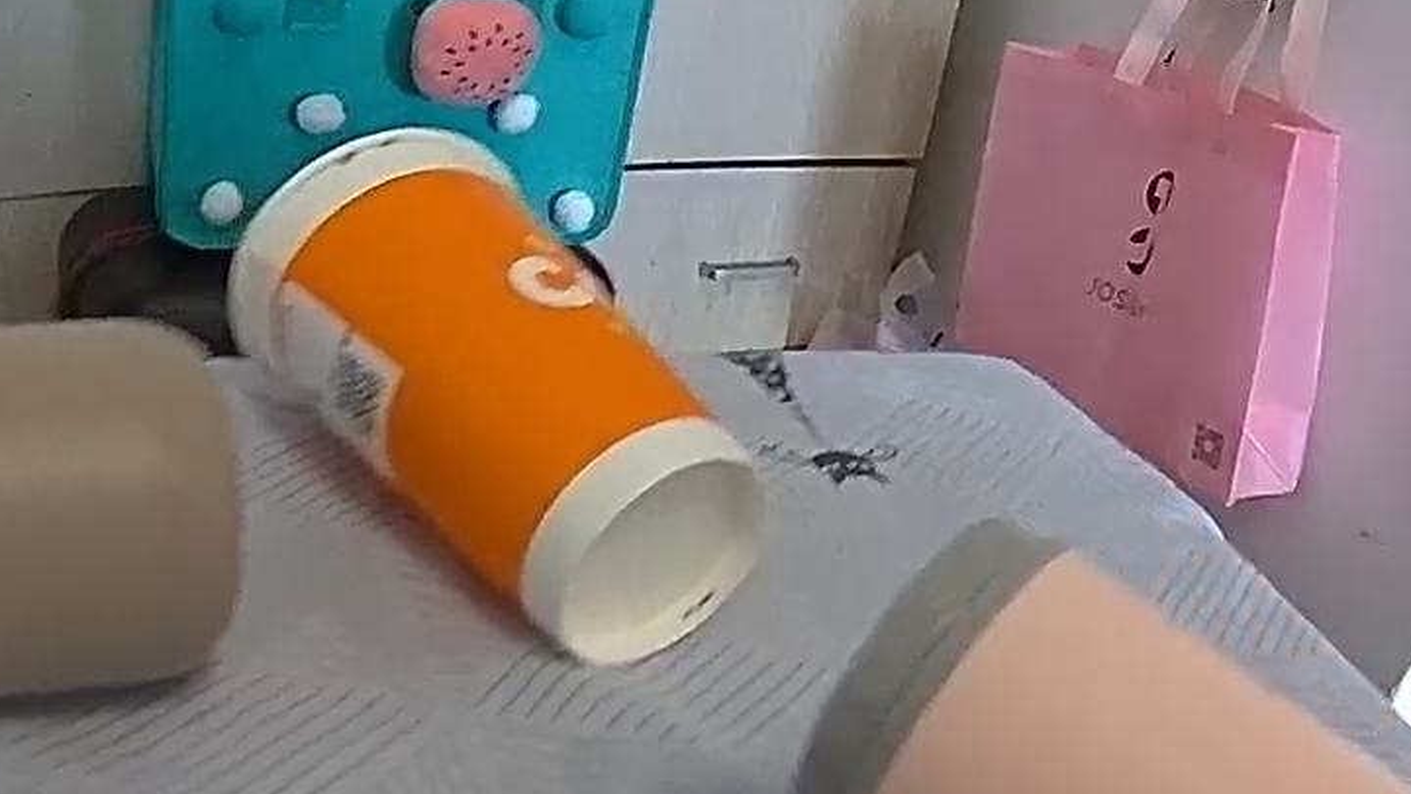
direction to move the teal bag at (324, 10) to reach the pink paper bag at (1151, 222), left or right: right
In distance from the camera, the pink paper bag at (1151, 222) compared with the orange cup at (398, 285) is farther.
If the robot picked up the pink paper bag at (1151, 222), it would carry it to the tan cup at (18, 506) by moving it to the left in the frame.
Considering only the image's vertical axis, the way the tan cup at (18, 506) lies from the orange cup at (398, 285) is down.
